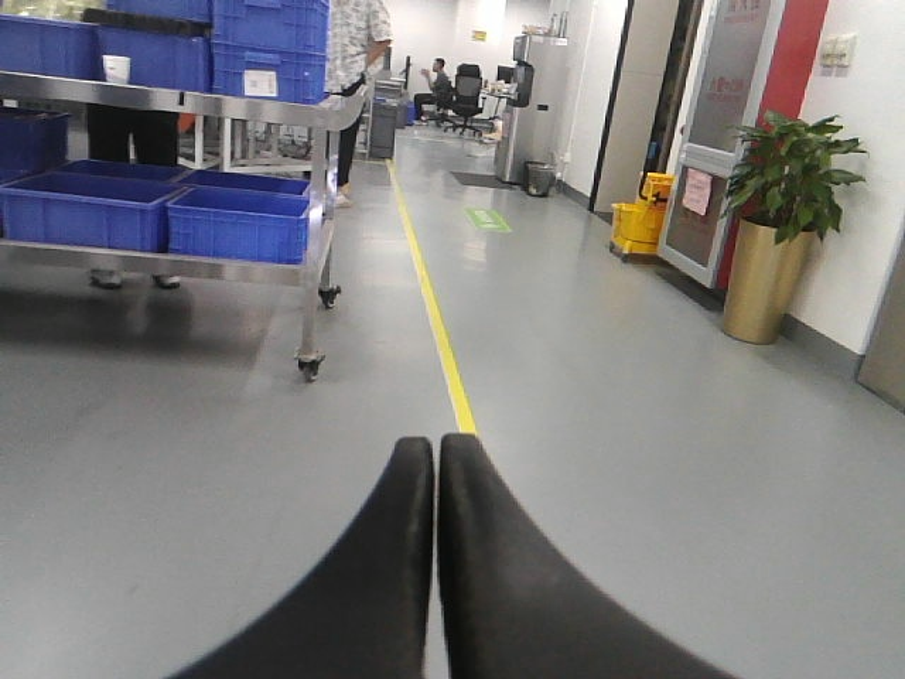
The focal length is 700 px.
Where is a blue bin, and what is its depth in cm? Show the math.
Location: (215, 222)
Edges: (169, 218), (305, 230)
Apparent size = √((305 − 169)² + (230 − 218)²) = 137 px
Actual size ≈ 40.6 cm
Depth = focal length × actual size / apparent size = 700 × 40.6 / 137 = 207.4 cm
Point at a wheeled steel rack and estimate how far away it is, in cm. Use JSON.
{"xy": [334, 113], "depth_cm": 198.1}
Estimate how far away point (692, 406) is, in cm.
247.3
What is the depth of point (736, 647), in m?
1.409
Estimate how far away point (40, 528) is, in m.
1.480
